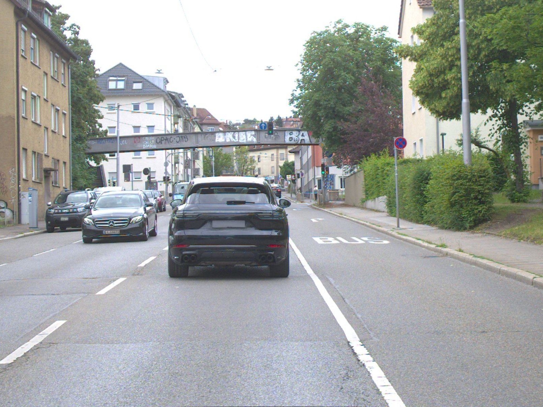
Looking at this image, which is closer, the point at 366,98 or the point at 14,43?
the point at 14,43

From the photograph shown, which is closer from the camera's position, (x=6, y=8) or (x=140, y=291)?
(x=140, y=291)

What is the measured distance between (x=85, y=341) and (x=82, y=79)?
61267 mm

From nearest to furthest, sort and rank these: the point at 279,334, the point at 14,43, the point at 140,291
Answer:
1. the point at 279,334
2. the point at 140,291
3. the point at 14,43

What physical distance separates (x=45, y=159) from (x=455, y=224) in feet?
91.4

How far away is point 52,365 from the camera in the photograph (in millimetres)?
10162

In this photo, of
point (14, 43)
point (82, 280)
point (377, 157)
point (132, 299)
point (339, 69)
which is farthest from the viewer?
point (339, 69)

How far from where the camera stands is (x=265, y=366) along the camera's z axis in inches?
395

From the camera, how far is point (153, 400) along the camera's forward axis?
8.40 meters

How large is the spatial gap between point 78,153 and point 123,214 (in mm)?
33778

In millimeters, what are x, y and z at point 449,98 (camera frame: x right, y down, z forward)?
(6645, -3892, 43313)

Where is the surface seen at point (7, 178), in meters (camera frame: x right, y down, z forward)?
(-11.78, -1.12, 51.91)

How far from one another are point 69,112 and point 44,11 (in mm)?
5681

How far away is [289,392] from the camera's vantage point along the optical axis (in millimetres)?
8689

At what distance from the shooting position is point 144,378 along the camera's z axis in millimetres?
9260

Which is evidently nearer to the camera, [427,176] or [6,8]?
[427,176]

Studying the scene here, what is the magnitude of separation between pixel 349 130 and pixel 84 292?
57.8 meters

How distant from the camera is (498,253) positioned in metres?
22.8

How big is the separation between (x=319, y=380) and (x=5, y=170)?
44.6 metres

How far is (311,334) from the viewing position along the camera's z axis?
11.9 meters

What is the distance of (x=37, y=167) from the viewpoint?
54667 millimetres

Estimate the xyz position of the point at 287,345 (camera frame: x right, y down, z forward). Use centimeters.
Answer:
(16, 137, 1133)

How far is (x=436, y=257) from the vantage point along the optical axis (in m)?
24.6
